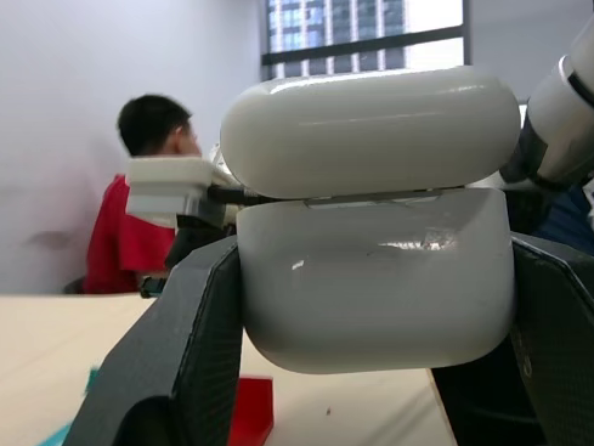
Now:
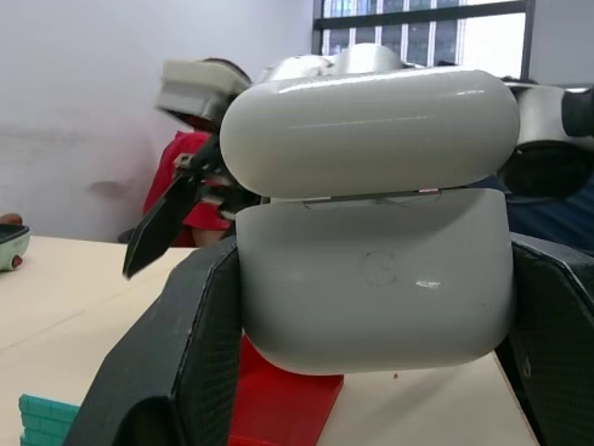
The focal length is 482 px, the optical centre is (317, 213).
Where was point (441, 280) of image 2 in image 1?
moved
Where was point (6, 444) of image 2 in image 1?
out of view
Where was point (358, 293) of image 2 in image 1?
moved
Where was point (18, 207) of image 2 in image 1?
out of view
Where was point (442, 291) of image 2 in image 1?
moved
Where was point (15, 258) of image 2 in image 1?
out of view
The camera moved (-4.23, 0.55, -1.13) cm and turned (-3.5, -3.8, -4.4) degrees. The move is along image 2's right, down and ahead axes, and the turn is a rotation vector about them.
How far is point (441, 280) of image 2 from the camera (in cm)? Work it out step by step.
In image 1: it moved, so can't triangulate
Depth ≈ 8.3 cm
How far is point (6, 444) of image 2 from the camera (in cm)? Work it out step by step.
In image 1: out of view, so can't triangulate
Depth ≈ 26.8 cm
